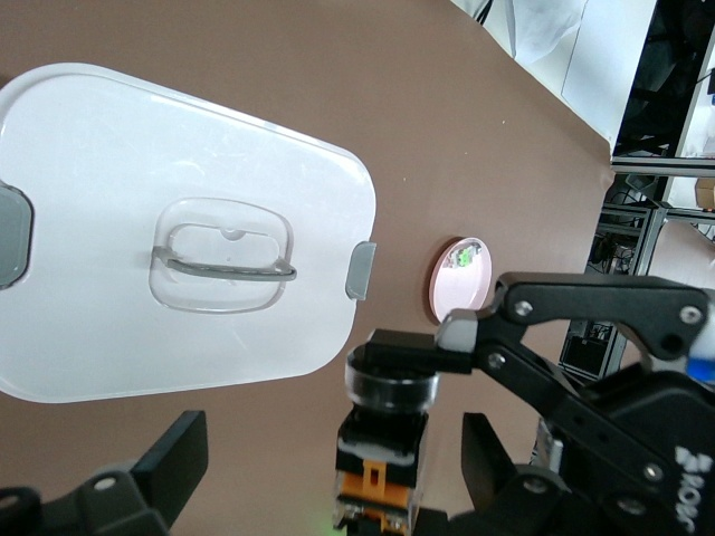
the switch at (384,430) depth from viewpoint = 0.189 meters
distance between the switch at (384,430) and the spot at pixel (458,188) = 0.669 meters
distant one of the spot at pixel (458,188), the spot at pixel (190,285) = the spot at pixel (458,188)
